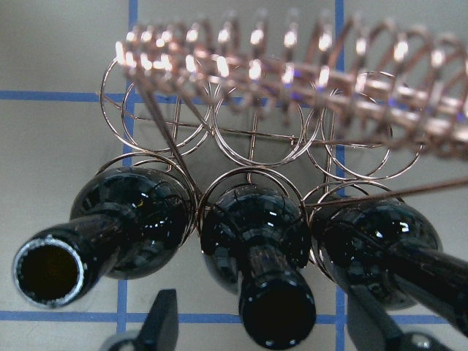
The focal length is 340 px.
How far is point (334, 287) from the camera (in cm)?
37.2
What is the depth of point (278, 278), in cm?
12.3
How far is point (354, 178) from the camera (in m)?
0.375
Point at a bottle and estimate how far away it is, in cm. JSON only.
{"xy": [256, 235], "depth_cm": 18.7}
